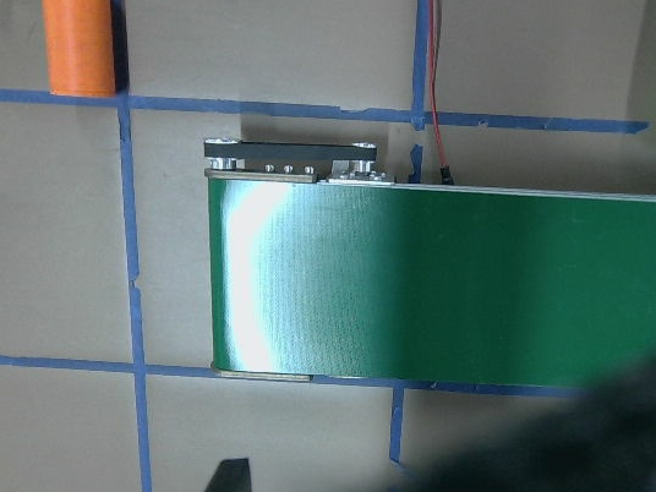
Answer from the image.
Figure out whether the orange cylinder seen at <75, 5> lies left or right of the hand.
For the orange cylinder seen at <75, 5>, it's left.
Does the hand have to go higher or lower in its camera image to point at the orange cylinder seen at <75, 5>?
Up.
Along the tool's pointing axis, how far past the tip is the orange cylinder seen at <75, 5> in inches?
Still 10.7 inches.
